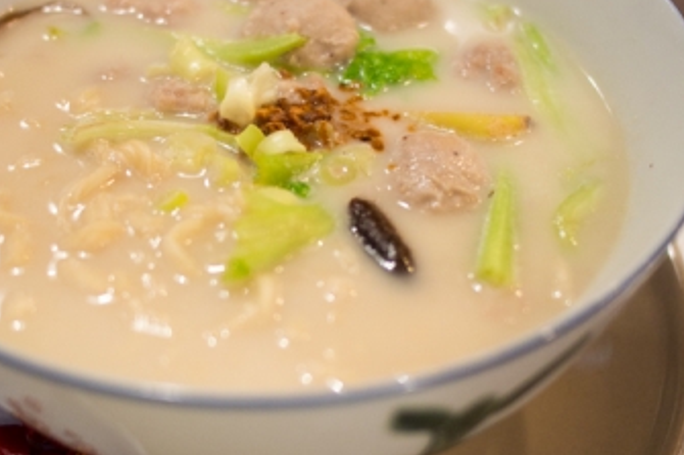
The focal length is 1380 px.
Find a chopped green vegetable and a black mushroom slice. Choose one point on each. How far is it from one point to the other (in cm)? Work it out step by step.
Chopped green vegetable: at (133, 129), depth ~ 33.4 cm
Black mushroom slice: at (31, 11), depth ~ 37.3 cm
Gap in the image plane ~ 4.9 cm
Depth gap = 37.3 - 33.4 = 3.9 cm
Total distance = sqrt(gap in the image plane**2 + depth gap**2) = sqrt(4.9**2 + 3.9**2) = 6.3 cm
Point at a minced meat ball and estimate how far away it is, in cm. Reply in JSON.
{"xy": [309, 25], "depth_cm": 36.0}
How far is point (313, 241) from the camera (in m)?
0.312
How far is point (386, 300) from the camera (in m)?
0.302
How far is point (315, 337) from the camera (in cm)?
29.3
